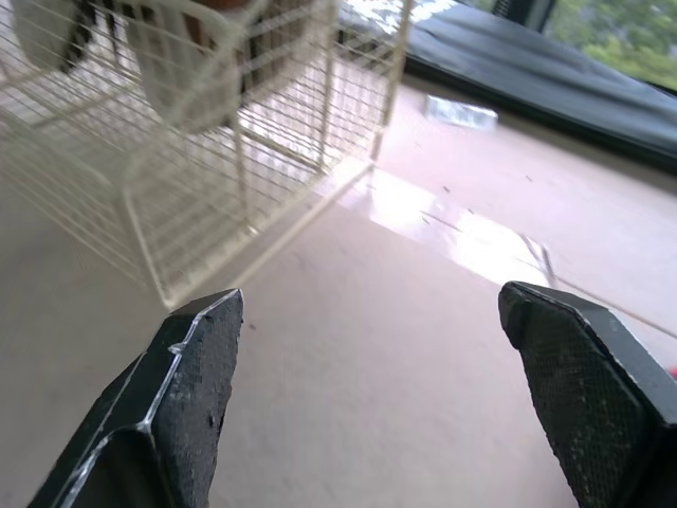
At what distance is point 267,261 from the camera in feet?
0.91

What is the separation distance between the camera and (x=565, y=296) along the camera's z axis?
8.4 centimetres

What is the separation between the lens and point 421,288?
0.914 feet

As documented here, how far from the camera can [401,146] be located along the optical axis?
1.260 ft

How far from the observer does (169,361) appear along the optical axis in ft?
0.22

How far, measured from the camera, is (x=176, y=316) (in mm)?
78

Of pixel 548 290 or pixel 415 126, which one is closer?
pixel 548 290

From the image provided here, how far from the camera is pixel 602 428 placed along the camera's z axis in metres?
0.07

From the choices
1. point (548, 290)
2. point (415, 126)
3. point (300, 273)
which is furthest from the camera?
point (415, 126)

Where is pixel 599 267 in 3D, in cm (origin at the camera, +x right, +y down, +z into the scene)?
(19.3, 0.8, 30.0)

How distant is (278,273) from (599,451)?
223 millimetres

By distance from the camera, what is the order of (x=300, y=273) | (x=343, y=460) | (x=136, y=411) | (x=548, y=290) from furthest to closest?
(x=300, y=273)
(x=343, y=460)
(x=548, y=290)
(x=136, y=411)

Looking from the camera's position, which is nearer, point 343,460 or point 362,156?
point 343,460

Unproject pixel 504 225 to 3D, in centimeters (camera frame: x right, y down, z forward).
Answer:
(13.3, -2.4, 32.8)

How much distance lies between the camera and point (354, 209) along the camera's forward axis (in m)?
0.32

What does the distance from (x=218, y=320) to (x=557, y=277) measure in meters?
0.27

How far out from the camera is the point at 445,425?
0.687 ft

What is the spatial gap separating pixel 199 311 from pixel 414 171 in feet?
1.01

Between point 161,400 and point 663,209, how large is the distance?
0.43 m

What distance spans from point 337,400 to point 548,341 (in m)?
0.15

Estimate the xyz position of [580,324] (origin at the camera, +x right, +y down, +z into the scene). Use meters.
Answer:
(0.044, 0.012, 0.073)

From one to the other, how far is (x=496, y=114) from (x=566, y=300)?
0.41 meters

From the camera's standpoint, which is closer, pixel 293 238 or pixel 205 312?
pixel 205 312
